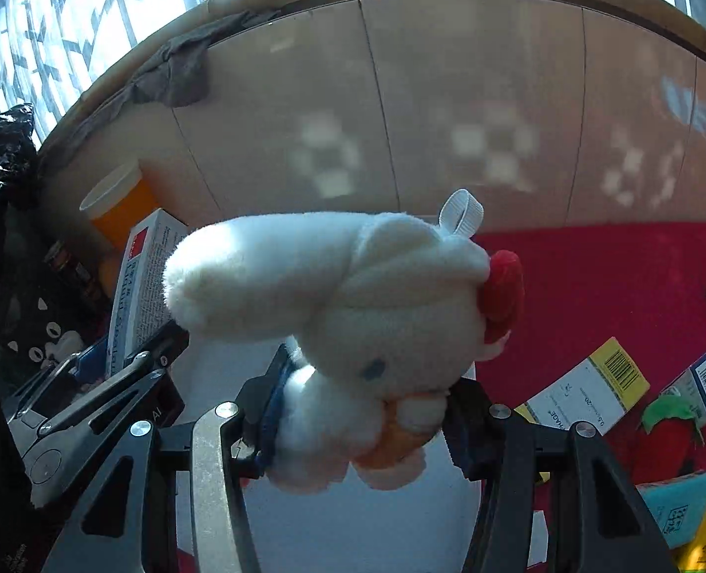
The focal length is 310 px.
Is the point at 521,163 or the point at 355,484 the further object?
the point at 521,163

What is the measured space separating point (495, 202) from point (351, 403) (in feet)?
0.927

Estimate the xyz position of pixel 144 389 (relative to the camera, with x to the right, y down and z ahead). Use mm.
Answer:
(-78, 39, 90)

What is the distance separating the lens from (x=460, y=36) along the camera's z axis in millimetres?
171

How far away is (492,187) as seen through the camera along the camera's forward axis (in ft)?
0.896

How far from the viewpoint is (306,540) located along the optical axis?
0.153 m

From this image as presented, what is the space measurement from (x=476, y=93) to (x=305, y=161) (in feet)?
0.555

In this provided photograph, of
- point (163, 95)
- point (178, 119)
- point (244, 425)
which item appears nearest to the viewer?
point (244, 425)

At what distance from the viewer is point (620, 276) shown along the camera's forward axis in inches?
8.88

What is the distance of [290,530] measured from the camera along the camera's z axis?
0.523ft

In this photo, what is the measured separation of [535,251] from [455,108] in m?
0.167

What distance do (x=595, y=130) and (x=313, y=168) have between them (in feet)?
0.963

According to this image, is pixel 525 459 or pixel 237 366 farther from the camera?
pixel 237 366

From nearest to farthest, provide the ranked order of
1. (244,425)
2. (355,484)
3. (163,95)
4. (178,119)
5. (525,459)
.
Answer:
(525,459)
(244,425)
(355,484)
(163,95)
(178,119)

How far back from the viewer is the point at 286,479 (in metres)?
0.079

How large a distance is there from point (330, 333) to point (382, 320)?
12mm

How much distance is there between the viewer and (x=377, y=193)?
293mm

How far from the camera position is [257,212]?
0.319m

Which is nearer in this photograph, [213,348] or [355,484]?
[355,484]

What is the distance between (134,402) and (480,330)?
0.384 feet

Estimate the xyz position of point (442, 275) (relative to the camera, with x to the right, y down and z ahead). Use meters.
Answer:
(0.020, -0.002, 0.067)

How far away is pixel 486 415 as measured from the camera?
75 mm

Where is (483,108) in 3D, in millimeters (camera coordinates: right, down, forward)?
(113, -155, 216)
